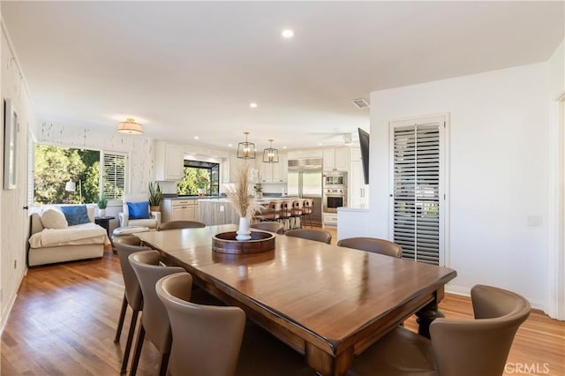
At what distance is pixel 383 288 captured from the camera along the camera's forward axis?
1.29 metres

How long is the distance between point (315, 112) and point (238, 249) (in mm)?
3361

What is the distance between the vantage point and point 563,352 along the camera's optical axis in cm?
210

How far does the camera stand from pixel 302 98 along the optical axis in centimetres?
394

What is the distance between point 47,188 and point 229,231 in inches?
223

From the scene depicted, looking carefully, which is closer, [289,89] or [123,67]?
[123,67]

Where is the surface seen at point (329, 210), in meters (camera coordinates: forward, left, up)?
(8.05, -1.35, -0.65)

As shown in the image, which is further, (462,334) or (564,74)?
(564,74)

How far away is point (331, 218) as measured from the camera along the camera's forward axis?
26.5 ft

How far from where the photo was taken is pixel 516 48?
101 inches

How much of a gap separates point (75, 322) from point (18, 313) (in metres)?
0.68

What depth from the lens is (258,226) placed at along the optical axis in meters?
3.24

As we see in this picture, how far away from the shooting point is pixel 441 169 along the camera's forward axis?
3.34 m

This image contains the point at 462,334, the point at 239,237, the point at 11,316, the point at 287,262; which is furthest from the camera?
the point at 11,316

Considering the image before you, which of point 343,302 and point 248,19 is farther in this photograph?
point 248,19

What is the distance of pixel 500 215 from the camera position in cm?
304

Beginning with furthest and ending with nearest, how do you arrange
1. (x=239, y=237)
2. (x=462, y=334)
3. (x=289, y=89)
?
(x=289, y=89)
(x=239, y=237)
(x=462, y=334)

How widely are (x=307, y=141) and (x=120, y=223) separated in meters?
4.84

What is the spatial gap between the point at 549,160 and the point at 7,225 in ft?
17.2

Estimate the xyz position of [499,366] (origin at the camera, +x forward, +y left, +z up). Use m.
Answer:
(1.04, -0.80, -0.66)

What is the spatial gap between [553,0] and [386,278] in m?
2.20

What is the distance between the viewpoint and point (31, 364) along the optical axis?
1.93 meters

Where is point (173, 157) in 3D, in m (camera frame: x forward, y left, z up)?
(7.54, 2.93, 0.82)
